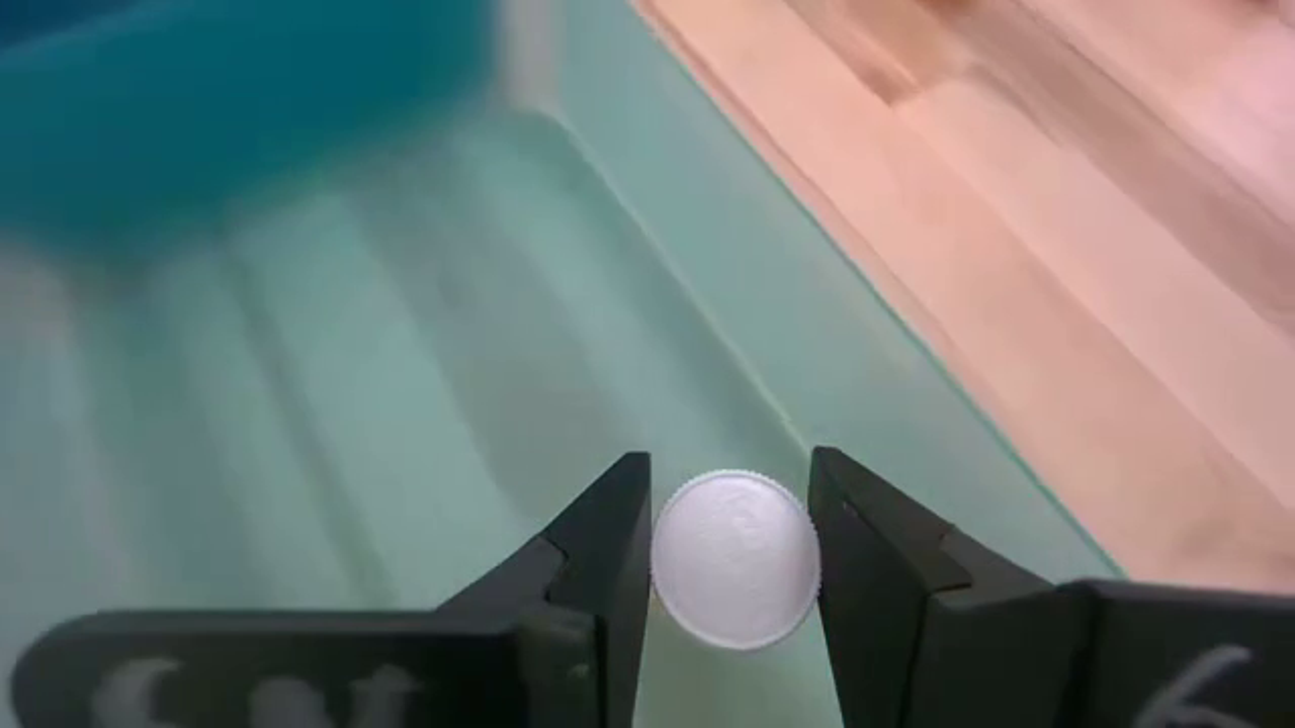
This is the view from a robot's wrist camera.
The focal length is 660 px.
Could you tell me whether the white cap seen at column 735, row 542 would fit into a gap 2 inches wide?
Answer:
Yes.
Give the depth of the white cap seen at column 735, row 542 relative to the camera. Give it in inches. Digits only.
Answer:
3.6
